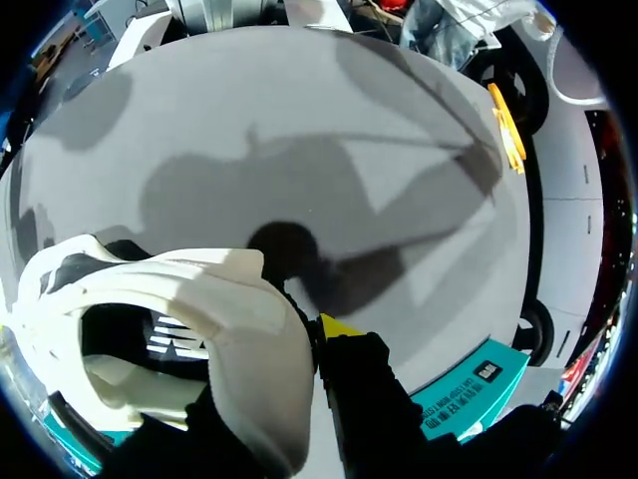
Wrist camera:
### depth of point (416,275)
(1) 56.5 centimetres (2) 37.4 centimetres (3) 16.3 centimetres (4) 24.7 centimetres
4

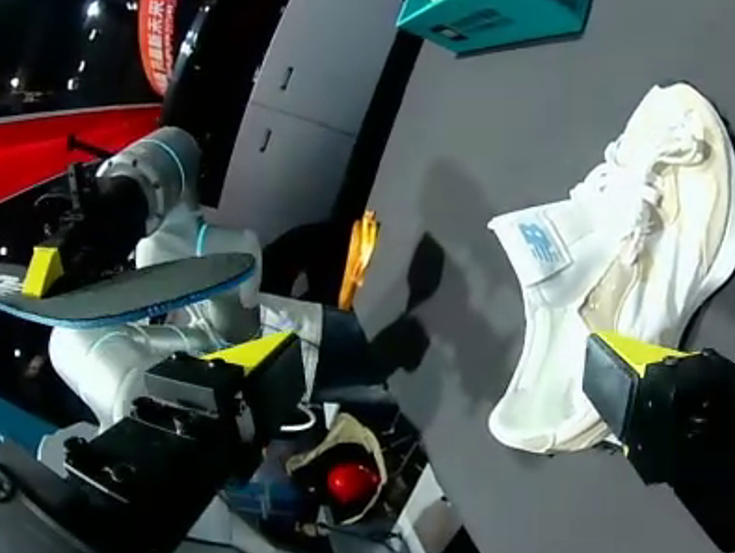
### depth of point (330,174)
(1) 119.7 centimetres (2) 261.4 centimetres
2

